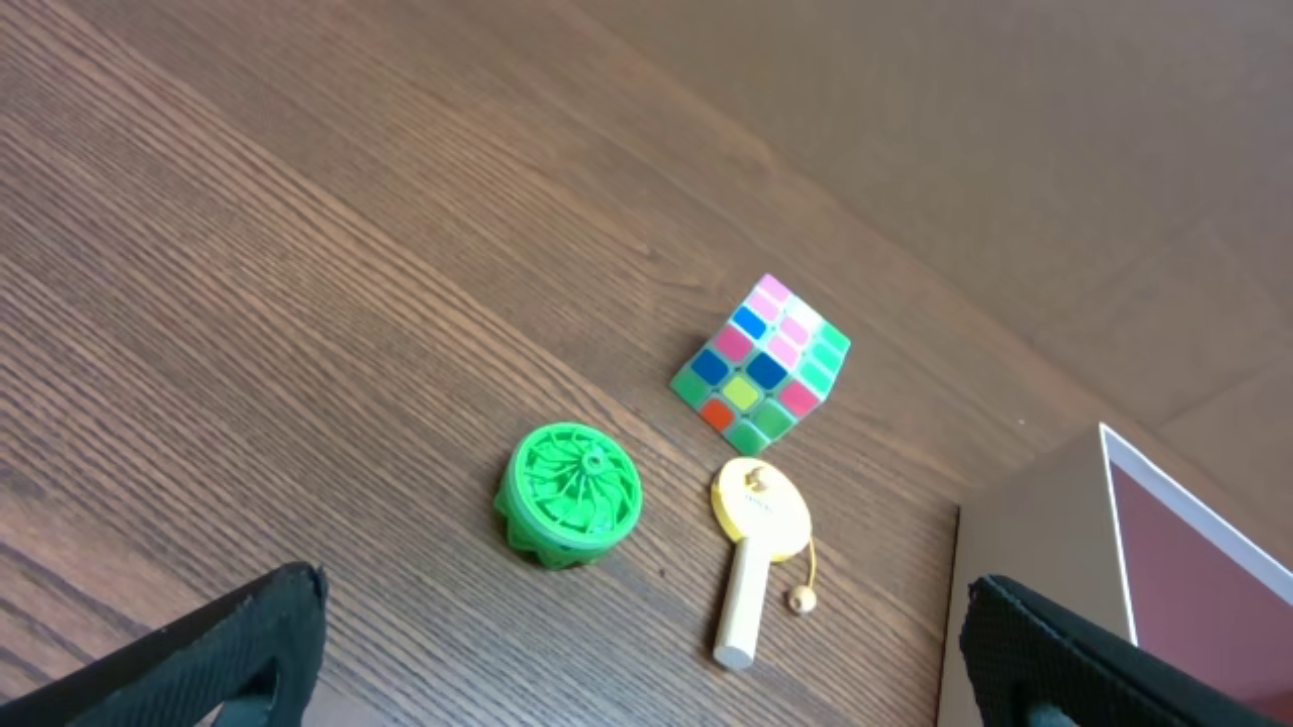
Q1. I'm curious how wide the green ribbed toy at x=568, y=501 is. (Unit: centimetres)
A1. It measures about 4.9 centimetres.

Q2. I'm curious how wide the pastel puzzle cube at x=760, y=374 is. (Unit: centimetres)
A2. It measures about 7.4 centimetres.

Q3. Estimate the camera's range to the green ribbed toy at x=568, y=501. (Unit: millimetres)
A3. Its depth is about 235 millimetres.

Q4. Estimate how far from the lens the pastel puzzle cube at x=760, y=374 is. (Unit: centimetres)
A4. 29.7 centimetres.

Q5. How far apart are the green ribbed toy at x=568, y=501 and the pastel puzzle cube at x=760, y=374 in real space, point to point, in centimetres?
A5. That's roughly 11.0 centimetres.

